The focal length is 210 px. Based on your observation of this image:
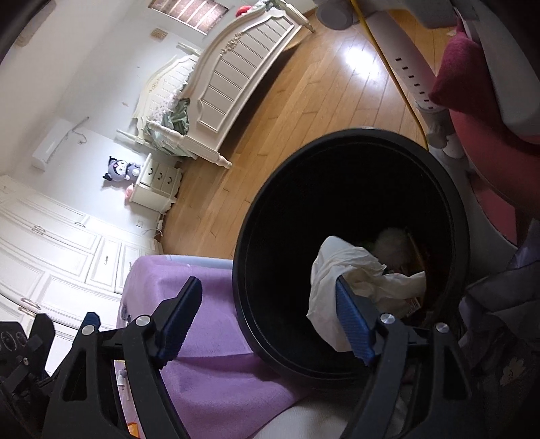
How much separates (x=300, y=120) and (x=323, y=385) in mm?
1218

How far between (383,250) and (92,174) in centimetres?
332.7

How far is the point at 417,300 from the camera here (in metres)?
0.250

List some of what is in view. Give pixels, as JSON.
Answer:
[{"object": "crumpled tissue", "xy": [340, 270]}]

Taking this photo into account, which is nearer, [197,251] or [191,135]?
[191,135]

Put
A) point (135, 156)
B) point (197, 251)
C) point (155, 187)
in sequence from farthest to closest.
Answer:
point (135, 156)
point (155, 187)
point (197, 251)

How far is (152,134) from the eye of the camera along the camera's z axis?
8.691 ft

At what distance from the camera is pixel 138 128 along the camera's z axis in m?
2.657

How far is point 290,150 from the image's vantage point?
1.053 m

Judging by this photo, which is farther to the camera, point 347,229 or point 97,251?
point 97,251

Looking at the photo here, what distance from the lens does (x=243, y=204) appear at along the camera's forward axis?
4.014 feet

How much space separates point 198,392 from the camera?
0.129 metres

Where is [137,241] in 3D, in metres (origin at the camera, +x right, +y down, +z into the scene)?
(-1.507, 0.183, 2.135)

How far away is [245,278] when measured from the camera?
0.911 ft

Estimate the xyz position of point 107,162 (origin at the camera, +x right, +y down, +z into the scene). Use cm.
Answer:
(-236.7, -95.2, 235.6)

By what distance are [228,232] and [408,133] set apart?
42.14 inches

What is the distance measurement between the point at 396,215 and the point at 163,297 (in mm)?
354

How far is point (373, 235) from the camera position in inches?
13.38
